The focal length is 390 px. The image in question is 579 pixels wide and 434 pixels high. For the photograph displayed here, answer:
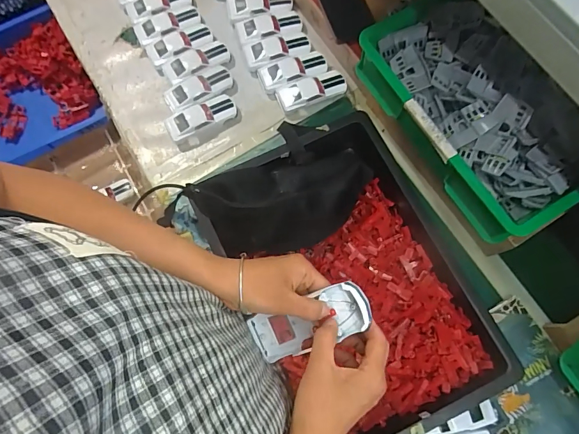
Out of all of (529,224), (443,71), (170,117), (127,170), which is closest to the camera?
(529,224)

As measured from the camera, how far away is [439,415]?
50.3 cm

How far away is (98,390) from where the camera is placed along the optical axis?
15.4cm

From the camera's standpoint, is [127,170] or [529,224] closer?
[529,224]

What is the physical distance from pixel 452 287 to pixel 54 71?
1.139m

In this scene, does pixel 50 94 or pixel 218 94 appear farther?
pixel 50 94

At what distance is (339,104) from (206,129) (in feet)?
0.853

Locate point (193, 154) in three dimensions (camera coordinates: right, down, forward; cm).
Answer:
(-18.3, -11.8, 73.4)

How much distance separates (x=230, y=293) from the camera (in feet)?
1.180

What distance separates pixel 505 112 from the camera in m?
0.491

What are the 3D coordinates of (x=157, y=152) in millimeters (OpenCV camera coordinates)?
(-249, -122, 729)

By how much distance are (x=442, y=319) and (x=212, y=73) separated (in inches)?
24.30

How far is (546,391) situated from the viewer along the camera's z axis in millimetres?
578

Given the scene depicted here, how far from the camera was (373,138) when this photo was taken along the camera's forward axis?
0.633 m

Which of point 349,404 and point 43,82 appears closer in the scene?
point 349,404

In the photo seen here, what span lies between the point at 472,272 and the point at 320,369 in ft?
1.355

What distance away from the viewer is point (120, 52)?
2.669 feet

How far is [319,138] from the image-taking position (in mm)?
627

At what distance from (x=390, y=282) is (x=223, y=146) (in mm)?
391

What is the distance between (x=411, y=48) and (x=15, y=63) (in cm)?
110.8

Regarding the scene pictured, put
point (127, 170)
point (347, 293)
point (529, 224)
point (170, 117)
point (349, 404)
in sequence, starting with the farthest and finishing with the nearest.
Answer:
point (127, 170) > point (170, 117) > point (529, 224) > point (347, 293) > point (349, 404)

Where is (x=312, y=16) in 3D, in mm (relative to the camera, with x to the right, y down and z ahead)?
(44, -391, 751)

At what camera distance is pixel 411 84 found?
0.561 metres
